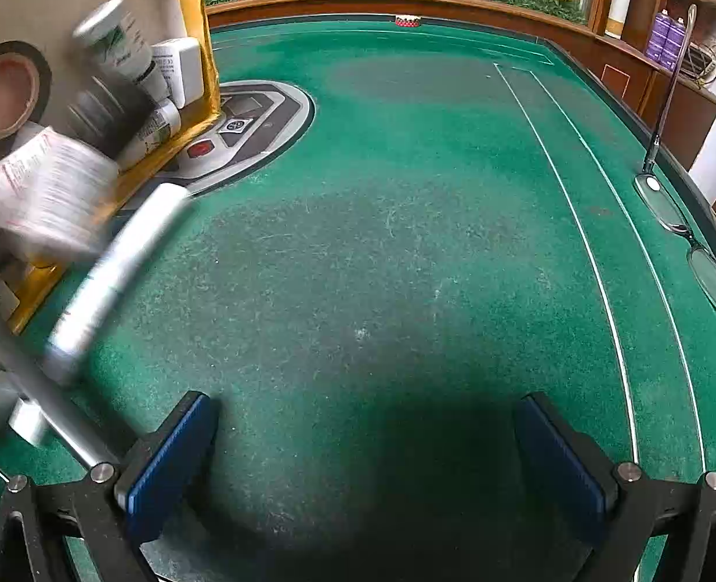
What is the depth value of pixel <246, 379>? 4.7 inches.
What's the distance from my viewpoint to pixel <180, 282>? 5.8 inches.
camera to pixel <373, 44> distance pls 14.1 inches.
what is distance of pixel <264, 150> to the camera 8.2 inches.
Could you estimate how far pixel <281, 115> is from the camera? 9.4 inches.
